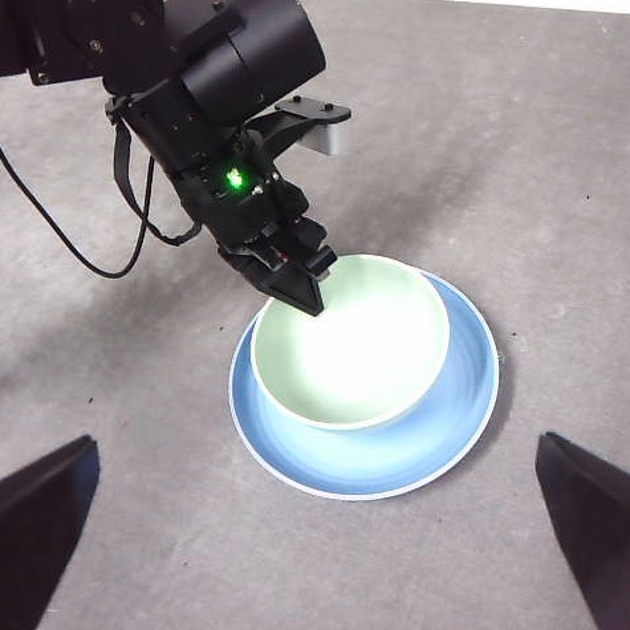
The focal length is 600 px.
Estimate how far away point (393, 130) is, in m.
0.63
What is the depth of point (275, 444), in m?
0.43
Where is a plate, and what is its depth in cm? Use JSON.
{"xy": [452, 418], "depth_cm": 42.7}
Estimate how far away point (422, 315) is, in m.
0.43
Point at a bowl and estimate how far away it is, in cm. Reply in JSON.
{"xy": [346, 344], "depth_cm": 45.6}
